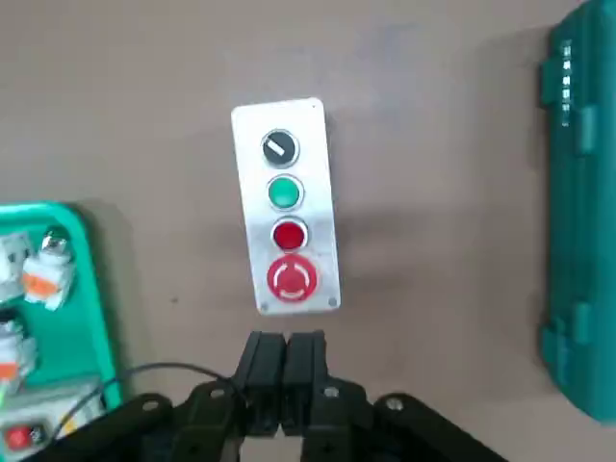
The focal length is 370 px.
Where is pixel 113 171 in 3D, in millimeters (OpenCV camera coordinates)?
(-196, -63, 366)

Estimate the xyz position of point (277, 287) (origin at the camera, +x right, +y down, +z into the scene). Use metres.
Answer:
(-0.026, 0.040, 0.288)

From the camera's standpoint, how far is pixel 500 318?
0.37 m

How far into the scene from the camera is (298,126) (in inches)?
11.06

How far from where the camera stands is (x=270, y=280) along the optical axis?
0.29 m

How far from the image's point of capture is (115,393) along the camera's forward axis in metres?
0.39

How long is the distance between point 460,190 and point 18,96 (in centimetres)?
43.2

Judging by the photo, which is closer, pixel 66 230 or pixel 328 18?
pixel 328 18

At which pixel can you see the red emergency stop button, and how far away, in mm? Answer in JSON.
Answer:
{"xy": [291, 278], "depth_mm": 289}

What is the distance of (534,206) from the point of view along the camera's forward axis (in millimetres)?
350

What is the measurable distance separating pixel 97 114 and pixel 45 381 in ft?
0.99

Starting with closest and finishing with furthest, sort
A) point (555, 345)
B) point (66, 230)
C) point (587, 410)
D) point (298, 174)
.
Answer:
point (298, 174) < point (587, 410) < point (555, 345) < point (66, 230)

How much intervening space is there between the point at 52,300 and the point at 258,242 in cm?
23.8

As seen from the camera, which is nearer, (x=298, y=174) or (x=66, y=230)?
(x=298, y=174)

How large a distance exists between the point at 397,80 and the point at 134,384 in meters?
0.42

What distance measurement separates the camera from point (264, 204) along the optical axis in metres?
0.29

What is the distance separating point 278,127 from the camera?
11.08 inches

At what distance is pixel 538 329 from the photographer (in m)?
0.37
